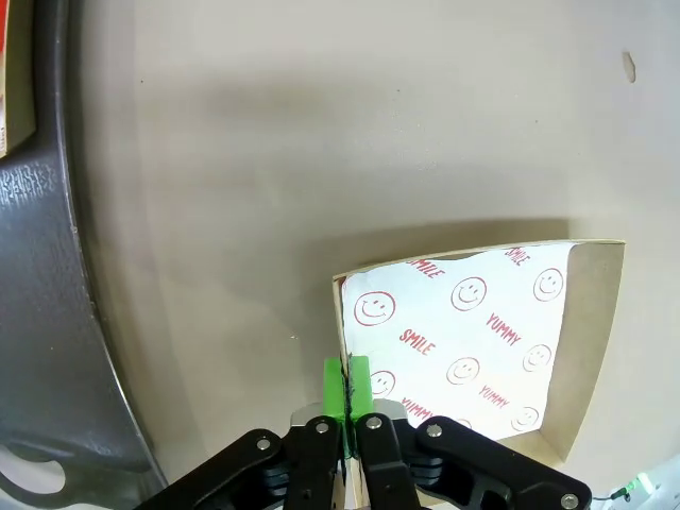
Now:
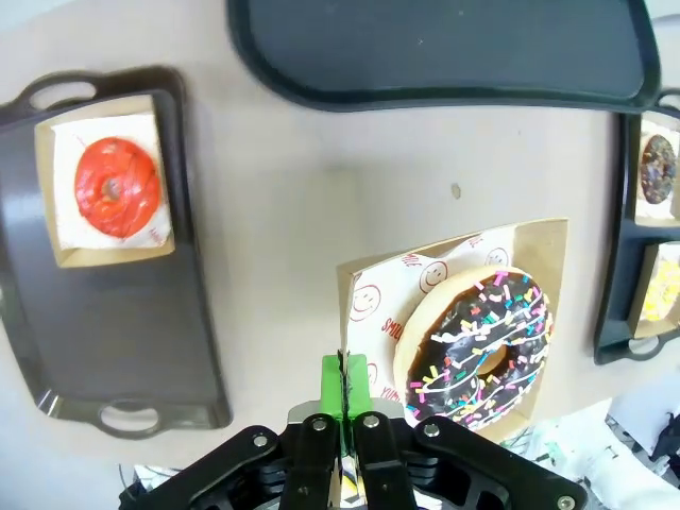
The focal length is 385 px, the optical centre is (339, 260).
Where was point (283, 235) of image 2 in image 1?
[277, 113]
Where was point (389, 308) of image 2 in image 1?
moved
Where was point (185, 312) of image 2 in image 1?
[68, 297]
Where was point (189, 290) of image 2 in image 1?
[71, 248]
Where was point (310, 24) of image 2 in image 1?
out of view
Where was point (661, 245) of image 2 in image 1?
out of view
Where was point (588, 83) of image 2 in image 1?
out of view
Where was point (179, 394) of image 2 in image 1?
[88, 444]
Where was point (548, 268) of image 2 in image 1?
moved
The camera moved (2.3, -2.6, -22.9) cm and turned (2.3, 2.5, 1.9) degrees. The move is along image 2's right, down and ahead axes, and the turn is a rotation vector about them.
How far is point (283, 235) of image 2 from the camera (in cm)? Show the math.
Match in image 1: (277, 113)
Lens distortion: too large to triangulate
Depth by eye: about 37.1 cm
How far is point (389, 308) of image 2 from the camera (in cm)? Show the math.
Match in image 1: it moved, so can't triangulate
Depth by eye: about 15.3 cm
